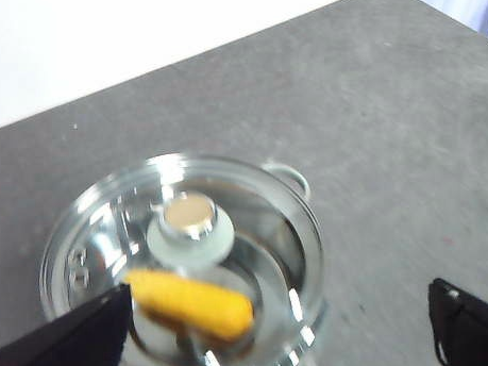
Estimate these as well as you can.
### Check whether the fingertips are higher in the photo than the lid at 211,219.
no

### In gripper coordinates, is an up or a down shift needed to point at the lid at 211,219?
down

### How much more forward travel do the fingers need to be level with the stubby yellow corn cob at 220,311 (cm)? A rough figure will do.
26 cm

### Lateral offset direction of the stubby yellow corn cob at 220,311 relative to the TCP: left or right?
left

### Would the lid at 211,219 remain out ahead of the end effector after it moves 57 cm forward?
no

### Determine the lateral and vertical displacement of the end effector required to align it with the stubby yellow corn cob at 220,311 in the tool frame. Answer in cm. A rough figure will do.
left: 6 cm, down: 18 cm

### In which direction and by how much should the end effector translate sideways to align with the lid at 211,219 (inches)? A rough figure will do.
left: 2 in

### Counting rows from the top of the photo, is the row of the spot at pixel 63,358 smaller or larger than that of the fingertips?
larger

